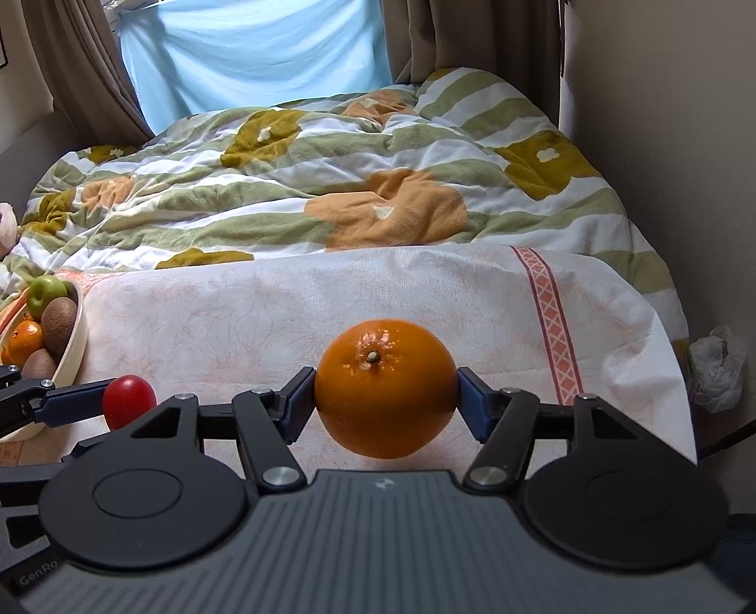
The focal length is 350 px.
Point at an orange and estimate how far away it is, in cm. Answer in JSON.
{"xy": [385, 388], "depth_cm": 11.4}
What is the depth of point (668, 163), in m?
0.56
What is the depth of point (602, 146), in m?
0.84
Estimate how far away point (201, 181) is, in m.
0.77
